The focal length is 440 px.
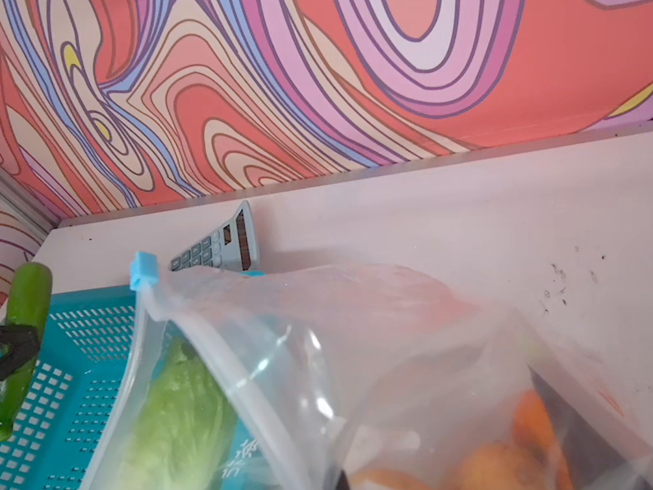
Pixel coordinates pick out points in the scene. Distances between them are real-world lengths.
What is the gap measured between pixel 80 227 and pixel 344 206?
508mm

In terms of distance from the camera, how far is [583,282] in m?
0.38

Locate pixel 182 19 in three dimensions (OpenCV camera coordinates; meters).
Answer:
(-0.169, -0.247, 0.508)

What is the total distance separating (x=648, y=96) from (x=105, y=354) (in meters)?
0.66

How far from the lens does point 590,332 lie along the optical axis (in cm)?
35.8

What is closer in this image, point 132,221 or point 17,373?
point 17,373

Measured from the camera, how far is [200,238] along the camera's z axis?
2.054 feet

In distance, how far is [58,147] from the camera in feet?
2.29

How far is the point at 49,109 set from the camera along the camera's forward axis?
2.115 ft

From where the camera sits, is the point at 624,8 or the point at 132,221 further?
the point at 132,221

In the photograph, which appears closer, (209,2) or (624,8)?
(624,8)

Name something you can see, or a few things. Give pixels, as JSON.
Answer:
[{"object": "zip-top bag", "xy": [397, 342]}, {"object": "zipper", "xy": [209, 355]}, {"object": "tan potato", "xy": [500, 480]}]

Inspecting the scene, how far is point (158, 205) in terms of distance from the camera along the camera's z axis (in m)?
0.74

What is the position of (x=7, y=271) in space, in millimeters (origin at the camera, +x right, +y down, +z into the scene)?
(-578, 46, 783)

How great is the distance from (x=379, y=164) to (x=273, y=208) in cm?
15.5

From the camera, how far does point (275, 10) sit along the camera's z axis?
48.0cm

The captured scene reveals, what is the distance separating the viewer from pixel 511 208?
1.501 ft

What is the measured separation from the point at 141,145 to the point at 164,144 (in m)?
0.04
